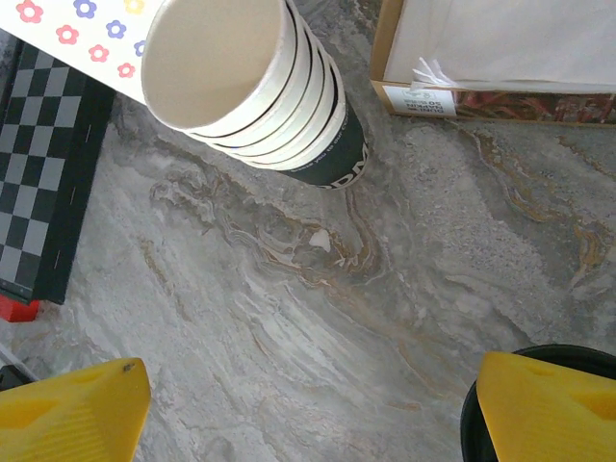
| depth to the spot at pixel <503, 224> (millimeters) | 276 |
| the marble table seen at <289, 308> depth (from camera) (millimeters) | 339 |
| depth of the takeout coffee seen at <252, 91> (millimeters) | 164 |
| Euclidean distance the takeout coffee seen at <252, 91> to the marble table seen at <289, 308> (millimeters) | 219 |
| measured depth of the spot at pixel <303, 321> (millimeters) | 331 |
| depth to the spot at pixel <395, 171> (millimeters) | 317 |
